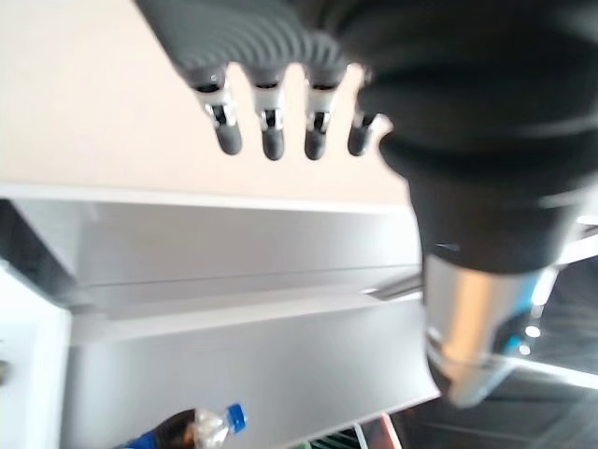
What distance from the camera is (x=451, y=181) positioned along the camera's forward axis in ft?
0.21

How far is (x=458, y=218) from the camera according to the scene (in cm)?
7.1

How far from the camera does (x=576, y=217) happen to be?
6.4cm

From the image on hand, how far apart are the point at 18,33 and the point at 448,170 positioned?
1.004ft

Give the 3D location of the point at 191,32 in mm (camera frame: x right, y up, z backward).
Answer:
(-28, 51, -72)

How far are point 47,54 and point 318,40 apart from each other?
0.26m

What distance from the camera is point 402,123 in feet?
0.21

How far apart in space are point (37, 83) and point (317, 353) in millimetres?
878

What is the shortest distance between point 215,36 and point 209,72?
0.04 metres

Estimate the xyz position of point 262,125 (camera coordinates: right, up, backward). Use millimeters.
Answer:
(-25, 67, -171)

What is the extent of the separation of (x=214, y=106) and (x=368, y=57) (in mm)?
97

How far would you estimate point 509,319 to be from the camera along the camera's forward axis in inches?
3.58

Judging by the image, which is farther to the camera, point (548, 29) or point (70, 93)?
point (70, 93)

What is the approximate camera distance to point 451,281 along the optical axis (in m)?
0.09

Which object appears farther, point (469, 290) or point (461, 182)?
point (469, 290)

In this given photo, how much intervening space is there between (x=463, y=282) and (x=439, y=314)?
0.02 meters

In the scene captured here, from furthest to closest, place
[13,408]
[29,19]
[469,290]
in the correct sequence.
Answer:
[13,408]
[29,19]
[469,290]

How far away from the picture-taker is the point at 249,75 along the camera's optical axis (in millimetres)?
125

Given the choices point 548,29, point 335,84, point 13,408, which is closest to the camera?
point 548,29

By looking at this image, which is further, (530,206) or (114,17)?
(114,17)

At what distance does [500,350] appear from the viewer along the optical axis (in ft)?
0.34

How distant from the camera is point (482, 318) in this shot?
0.304 ft

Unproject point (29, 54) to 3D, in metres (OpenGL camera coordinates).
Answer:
(-0.205, 0.138, -0.214)
